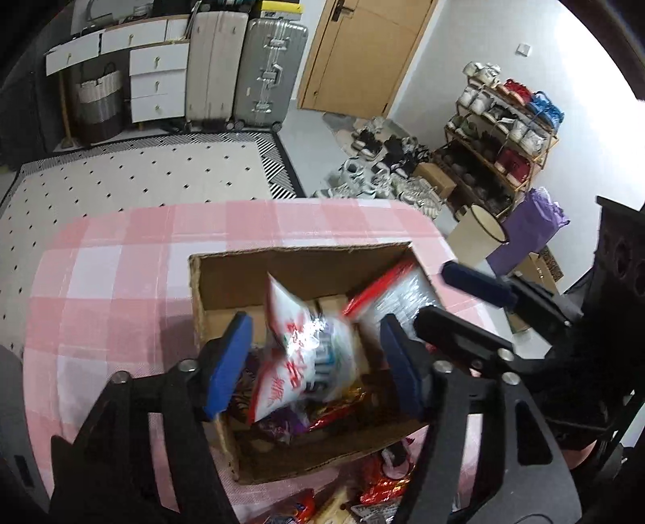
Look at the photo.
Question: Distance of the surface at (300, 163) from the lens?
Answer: 161 centimetres

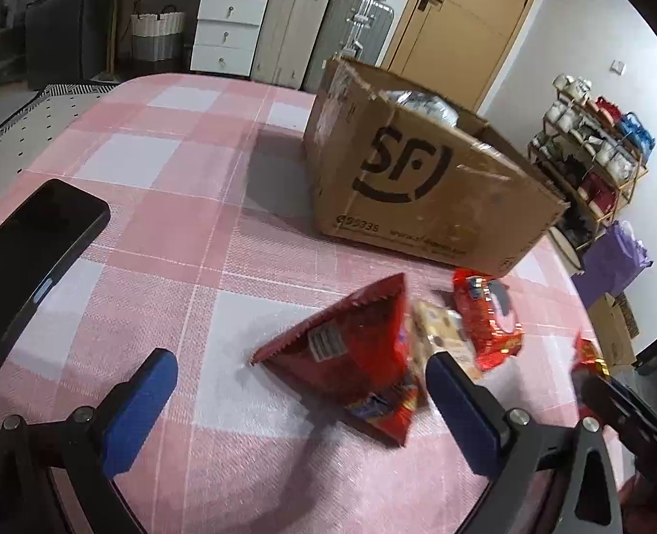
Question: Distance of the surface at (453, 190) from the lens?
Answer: 22 centimetres

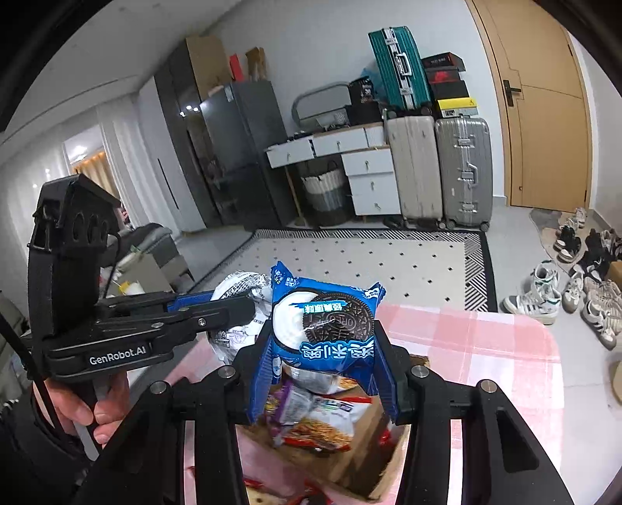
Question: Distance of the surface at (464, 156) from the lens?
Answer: 133 centimetres

